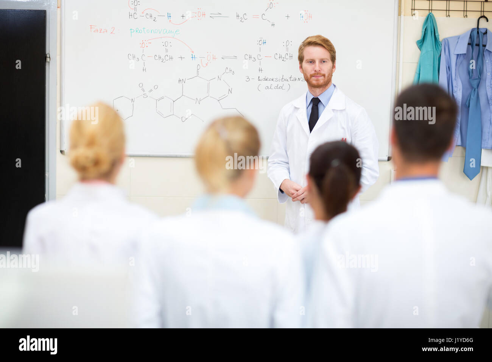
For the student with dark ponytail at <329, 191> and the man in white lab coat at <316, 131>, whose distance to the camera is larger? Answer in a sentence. In this photo, of the student with dark ponytail at <329, 191> and the man in white lab coat at <316, 131>, the more distant one is the man in white lab coat.
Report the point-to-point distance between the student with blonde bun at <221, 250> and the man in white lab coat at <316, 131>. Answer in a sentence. distance from the student with blonde bun at <221, 250> to the man in white lab coat at <316, 131> is roughly 4.6 ft
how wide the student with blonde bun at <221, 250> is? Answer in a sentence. The estimated width of the student with blonde bun at <221, 250> is 1.4 ft.
